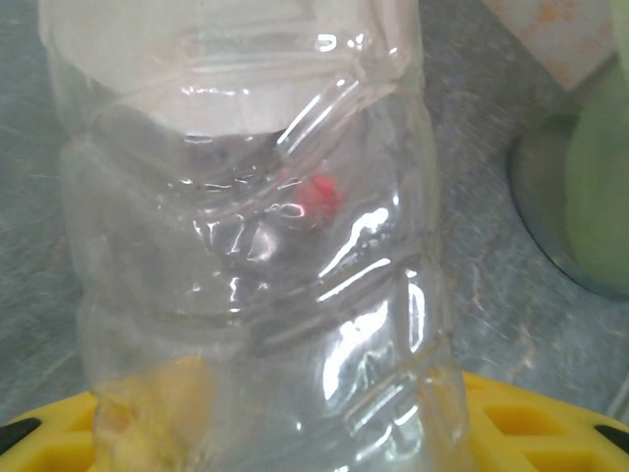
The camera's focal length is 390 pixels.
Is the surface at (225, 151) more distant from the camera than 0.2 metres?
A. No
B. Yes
B.
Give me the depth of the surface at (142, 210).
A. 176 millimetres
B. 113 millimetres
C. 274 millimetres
C.
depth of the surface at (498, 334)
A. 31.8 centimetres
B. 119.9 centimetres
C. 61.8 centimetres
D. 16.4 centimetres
A.
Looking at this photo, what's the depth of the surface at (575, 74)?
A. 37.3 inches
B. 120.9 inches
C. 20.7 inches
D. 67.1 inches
C.
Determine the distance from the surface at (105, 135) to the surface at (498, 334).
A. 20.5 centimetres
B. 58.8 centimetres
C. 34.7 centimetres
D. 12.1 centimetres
C.
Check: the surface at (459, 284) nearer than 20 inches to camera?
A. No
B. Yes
B.
